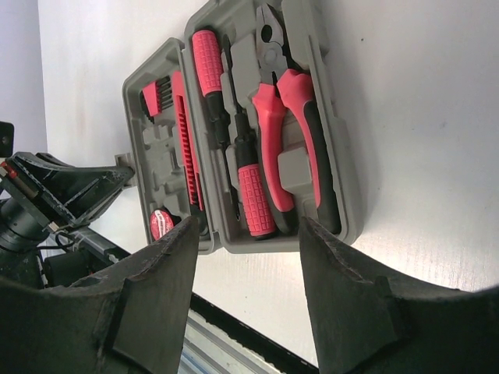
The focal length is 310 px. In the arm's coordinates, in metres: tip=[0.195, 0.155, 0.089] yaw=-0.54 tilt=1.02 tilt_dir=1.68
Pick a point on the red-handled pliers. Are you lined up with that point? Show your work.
Red-handled pliers: at (284, 87)
Spot straight below the gripper: (313, 204)
Error right in the picture ≈ -0.024 m
Error up in the picture ≈ 0.074 m
Picture right, in the arm's axes = (cos(yaw), sin(yaw)) = (cos(-0.54), sin(-0.54)) = (0.858, -0.514)
Picture up, in the arm's axes = (-sin(yaw), cos(yaw)) = (0.514, 0.858)
Move = error right × picture right + error up × picture up = -0.024 × (0.858, -0.514) + 0.074 × (0.514, 0.858) = (0.017, 0.076) m
New position = tip + move = (0.195, 0.155) + (0.017, 0.076) = (0.212, 0.231) m
Length of the move = √(0.017² + 0.076²) = 0.078 m
Lined up (within 0.02 m)? 0.078 ≥ 0.02, so no
